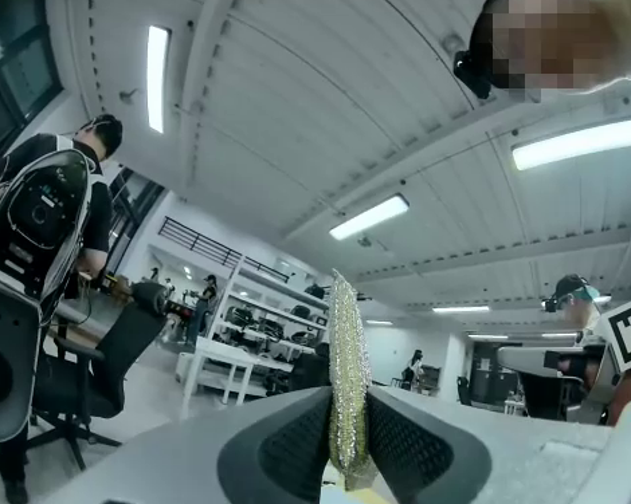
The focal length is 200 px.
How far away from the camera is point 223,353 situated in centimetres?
182.1

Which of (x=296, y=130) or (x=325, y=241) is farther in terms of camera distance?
(x=325, y=241)

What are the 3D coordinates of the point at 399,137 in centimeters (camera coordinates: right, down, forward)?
(71.7, -107.4, 167.3)

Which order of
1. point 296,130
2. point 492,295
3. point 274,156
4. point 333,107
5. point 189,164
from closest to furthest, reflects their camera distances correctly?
point 333,107 → point 296,130 → point 274,156 → point 189,164 → point 492,295

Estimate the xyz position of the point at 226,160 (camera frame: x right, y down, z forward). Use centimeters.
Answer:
(-122.2, -125.9, 268.7)

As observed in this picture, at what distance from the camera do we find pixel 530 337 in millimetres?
3504

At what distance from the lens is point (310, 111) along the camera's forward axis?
1.773m

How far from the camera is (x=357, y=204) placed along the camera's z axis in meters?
2.666

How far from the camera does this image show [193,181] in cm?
331.9

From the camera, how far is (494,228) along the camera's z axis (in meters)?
1.990

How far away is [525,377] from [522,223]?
2.750 meters

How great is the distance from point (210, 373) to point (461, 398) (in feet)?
12.965

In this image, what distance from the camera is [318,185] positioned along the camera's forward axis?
261.1 cm

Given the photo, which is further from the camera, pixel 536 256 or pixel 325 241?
pixel 325 241

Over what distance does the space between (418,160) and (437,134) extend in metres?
0.268

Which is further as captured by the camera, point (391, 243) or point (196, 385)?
point (391, 243)

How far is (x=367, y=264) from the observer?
4073 mm

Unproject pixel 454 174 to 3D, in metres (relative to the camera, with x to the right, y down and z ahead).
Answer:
(1.343, -0.829, 1.726)

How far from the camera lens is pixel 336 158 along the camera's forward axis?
215.4 centimetres

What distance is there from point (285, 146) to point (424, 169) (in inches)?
58.83

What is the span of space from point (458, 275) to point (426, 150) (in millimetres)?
2671

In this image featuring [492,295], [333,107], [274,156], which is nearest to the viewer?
[333,107]

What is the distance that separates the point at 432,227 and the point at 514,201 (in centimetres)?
107.6
